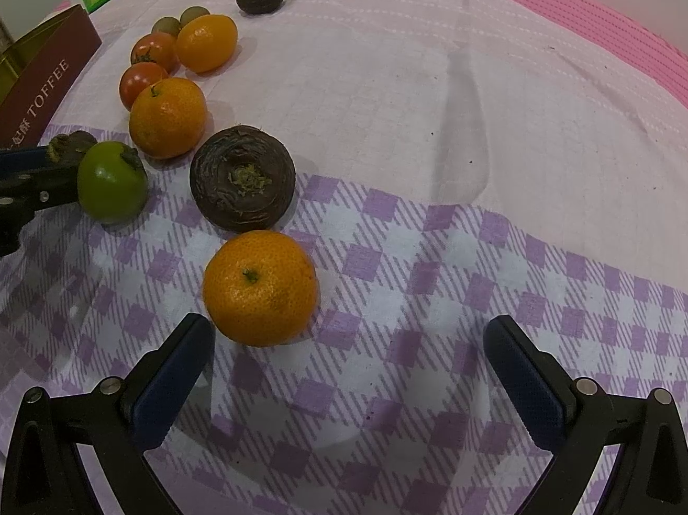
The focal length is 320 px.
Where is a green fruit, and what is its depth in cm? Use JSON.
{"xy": [112, 183], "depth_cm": 10.6}
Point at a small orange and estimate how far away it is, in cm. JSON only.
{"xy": [205, 44], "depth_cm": 14.8}
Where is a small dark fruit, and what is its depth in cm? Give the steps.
Position in the image: (243, 169)
Edges: (217, 225), (267, 134)
Size in the image = √((267 - 217)² + (225 - 134)²) = 104 px
Real size ≈ 3.8 cm
Depth = focal length · real size / size in the image = 320 · 3.8 / 104 = 11.7 cm
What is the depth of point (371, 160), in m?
0.139
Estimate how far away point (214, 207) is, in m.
0.108
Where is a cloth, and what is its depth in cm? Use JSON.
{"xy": [493, 143], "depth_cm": 14.2}
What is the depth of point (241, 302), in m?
0.088
